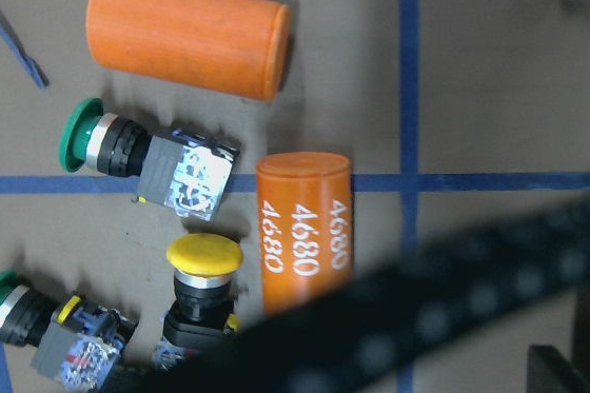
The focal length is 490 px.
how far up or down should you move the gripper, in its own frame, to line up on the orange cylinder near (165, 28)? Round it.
Go 5 in up.

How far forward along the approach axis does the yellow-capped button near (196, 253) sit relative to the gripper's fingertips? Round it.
Close to 3 in.

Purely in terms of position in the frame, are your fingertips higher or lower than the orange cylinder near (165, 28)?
The fingertips are lower in the frame.

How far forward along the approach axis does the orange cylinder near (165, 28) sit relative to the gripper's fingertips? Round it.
Close to 2 in.

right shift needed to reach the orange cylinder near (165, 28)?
no

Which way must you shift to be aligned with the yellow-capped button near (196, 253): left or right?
Going by the photo, left.

